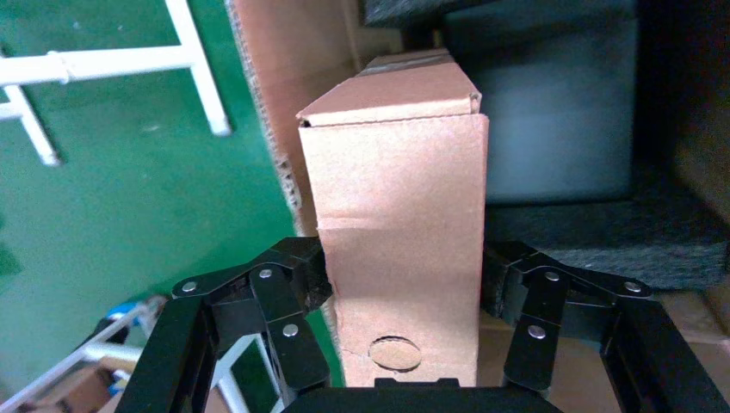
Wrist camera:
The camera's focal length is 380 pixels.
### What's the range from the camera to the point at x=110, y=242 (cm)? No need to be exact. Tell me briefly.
Roughly 123 cm from the viewpoint.

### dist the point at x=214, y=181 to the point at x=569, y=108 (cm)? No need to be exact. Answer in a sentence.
My estimate is 85 cm.

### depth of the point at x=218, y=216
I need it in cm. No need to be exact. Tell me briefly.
Around 102 cm.

